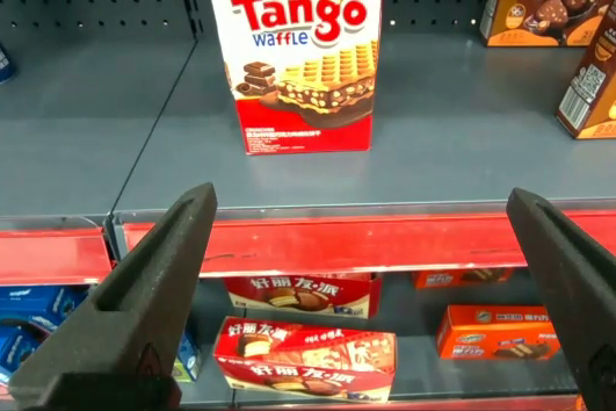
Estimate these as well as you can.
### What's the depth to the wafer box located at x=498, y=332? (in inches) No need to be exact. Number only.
21

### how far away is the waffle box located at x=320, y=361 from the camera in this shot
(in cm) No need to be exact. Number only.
47

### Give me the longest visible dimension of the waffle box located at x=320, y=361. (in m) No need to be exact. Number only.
0.23

